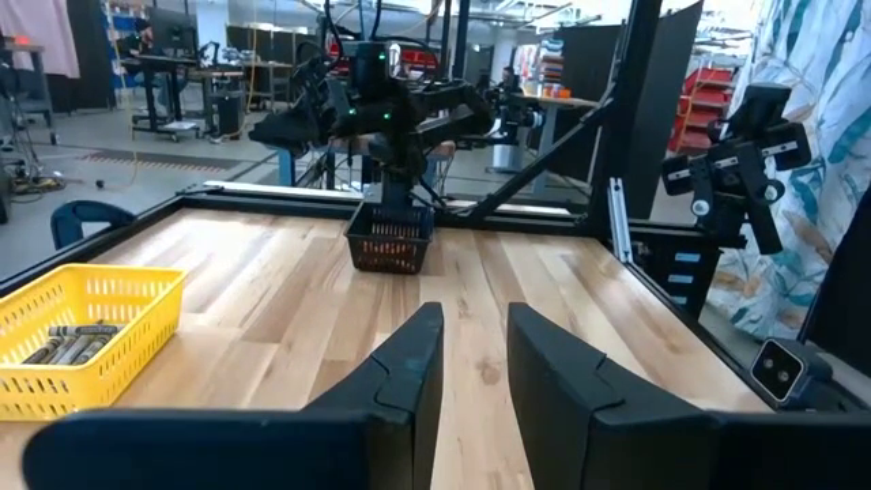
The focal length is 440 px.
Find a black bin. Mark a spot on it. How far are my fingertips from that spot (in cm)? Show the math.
Where the fingertips would meet: pixel (479, 325), depth ≈ 11.0 cm
Black bin: pixel (391, 251), depth ≈ 56.6 cm
Forward = object depth − fingertip depth = 56.6 − 11.0 = 45.6 cm
Right of the fingertips ≈ -7.0 cm
Down from the fingertips ≈ -1.6 cm
Distance = √(forward² + right² + down²) = √(45.6² + (-7.0)² + (-1.6)²) = 46.2 cm
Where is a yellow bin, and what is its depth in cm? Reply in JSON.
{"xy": [128, 297], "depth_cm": 41.3}
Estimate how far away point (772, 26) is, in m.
2.13
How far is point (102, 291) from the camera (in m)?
0.41
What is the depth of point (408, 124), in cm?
65.5
